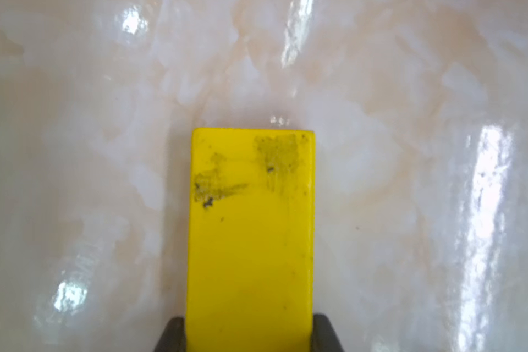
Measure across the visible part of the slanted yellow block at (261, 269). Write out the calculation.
Real size ≈ 2.9 cm
Edge pixels: (188, 268), (312, 271)
Size in pixels = √((312 - 188)² + (271 - 268)²) = 124 px
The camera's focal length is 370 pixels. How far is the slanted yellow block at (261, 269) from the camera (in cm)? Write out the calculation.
Depth = focal length · real size / size in pixels = 370 · 2.9 / 124 = 8.7 cm
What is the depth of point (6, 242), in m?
0.104
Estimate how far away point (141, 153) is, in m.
0.104
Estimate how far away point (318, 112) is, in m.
0.102
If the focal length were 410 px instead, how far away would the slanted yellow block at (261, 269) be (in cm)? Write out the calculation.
Depth = focal length · real size / size in pixels = 410 · 2.9 / 124 = 9.6 cm
